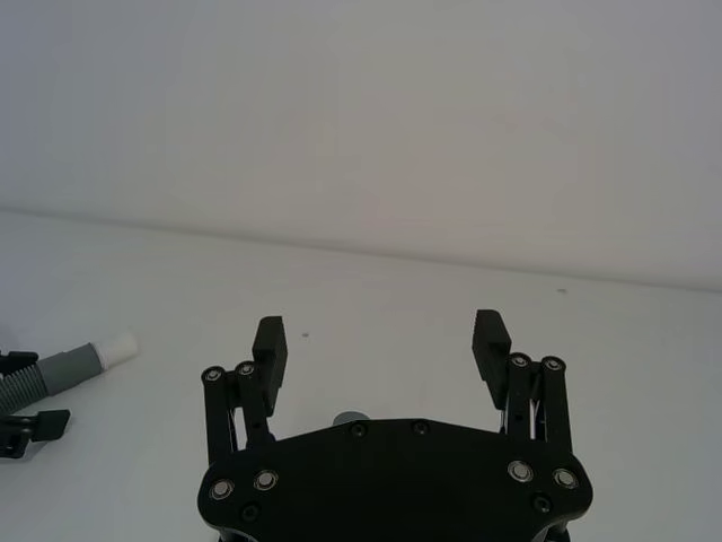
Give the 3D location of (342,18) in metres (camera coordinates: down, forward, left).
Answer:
(-0.217, 0.379, 0.018)

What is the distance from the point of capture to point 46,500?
0.245 metres

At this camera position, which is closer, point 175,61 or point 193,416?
point 193,416

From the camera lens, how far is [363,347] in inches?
14.10

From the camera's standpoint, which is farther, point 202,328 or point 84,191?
point 84,191

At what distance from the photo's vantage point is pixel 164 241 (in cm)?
48.0

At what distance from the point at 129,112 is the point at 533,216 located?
0.432 m

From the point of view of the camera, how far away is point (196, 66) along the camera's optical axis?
428 millimetres

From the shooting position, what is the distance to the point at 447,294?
417 millimetres

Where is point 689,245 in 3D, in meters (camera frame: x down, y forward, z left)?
(-0.024, 0.416, -0.310)

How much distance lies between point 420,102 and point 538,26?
111mm

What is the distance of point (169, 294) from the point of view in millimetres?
406

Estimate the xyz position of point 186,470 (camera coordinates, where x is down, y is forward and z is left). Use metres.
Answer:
(0.121, 0.267, 0.107)

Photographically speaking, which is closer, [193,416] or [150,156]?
[193,416]

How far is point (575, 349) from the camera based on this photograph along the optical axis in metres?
0.358

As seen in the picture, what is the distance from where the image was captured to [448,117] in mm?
406

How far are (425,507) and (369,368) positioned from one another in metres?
0.244

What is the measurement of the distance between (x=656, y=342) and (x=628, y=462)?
0.139m

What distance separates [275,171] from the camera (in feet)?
1.529

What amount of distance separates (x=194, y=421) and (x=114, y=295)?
0.173 meters

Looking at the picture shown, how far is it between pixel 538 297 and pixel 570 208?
92mm
